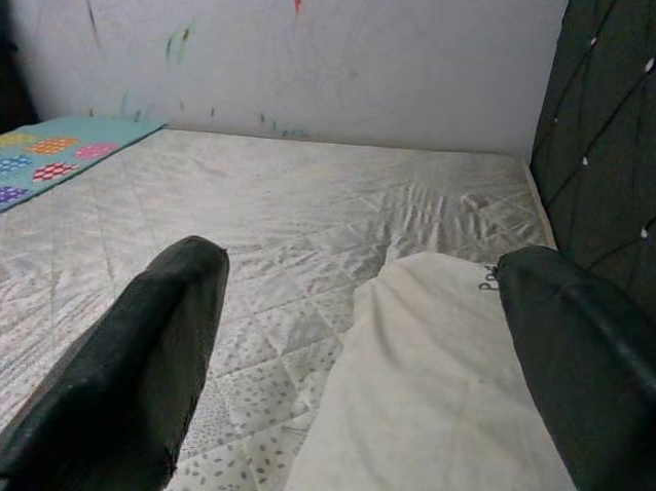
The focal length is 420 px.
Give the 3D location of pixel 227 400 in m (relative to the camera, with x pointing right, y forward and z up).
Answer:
(-0.133, 0.555, -0.205)

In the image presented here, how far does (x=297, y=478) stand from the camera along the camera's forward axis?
35.3 centimetres

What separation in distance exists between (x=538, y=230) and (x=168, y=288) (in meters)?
0.927

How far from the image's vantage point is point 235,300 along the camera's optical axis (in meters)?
0.717

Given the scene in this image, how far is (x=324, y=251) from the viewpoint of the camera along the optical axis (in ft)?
2.750

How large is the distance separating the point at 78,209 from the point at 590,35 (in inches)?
46.42

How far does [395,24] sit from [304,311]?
85.9cm

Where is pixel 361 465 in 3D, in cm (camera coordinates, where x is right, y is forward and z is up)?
(2.6, 32.0, -16.9)

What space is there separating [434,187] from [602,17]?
1.509 ft

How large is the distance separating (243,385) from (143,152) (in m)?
0.997

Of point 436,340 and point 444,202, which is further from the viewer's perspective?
point 444,202

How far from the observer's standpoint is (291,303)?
0.709 meters

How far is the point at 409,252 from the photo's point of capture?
2.722 feet

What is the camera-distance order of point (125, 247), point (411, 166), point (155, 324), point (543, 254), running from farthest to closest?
point (411, 166), point (125, 247), point (543, 254), point (155, 324)

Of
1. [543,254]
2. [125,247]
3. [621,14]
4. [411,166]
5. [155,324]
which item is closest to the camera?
[155,324]

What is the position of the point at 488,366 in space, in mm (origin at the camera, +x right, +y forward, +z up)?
(153, 397, -115)

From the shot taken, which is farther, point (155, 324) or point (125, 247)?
point (125, 247)

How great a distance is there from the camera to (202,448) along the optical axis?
1.636ft

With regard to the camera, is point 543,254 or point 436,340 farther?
point 436,340

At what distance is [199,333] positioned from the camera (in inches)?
3.31

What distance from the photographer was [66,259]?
32.80 inches

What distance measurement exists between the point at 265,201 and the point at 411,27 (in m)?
0.619

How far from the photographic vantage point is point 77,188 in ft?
3.650
